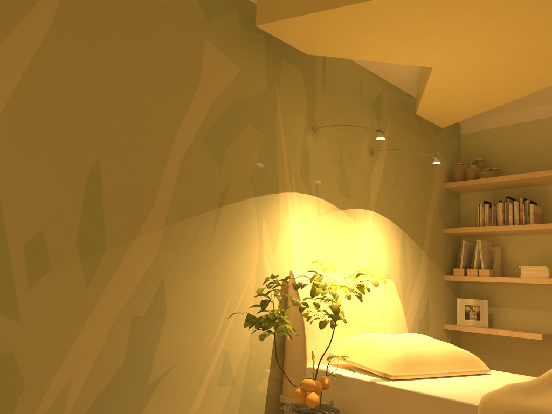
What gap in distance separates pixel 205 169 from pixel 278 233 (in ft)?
1.97

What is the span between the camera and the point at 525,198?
12.4ft

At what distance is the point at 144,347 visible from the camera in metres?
2.14

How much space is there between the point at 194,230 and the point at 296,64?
1293 mm

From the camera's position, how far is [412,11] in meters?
2.34

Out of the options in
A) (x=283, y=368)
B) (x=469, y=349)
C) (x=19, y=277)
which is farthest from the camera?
(x=469, y=349)

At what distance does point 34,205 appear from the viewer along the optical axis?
1.87m

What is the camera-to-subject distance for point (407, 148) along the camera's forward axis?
3.80 m

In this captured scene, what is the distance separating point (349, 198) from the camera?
3233 millimetres

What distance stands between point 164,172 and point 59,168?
483 millimetres

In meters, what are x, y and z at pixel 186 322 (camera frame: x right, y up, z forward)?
(-0.43, -0.56, 2.30)

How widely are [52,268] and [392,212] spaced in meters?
2.45

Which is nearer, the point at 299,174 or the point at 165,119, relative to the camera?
the point at 165,119

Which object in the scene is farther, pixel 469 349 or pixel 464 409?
pixel 469 349

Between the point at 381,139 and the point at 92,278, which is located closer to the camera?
the point at 92,278

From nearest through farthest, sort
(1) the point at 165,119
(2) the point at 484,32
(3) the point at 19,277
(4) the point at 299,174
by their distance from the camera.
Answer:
1. (3) the point at 19,277
2. (1) the point at 165,119
3. (2) the point at 484,32
4. (4) the point at 299,174

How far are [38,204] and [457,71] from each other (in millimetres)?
2436

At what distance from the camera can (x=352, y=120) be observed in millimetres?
3332

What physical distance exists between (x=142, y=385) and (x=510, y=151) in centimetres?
351

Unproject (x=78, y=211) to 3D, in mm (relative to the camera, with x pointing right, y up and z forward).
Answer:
(-820, -19, 1983)

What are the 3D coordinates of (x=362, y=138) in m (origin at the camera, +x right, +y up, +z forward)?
(0.61, 0.49, 3.39)

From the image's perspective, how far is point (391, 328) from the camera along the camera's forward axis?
3.13 meters

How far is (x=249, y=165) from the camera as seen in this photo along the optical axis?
2.65m
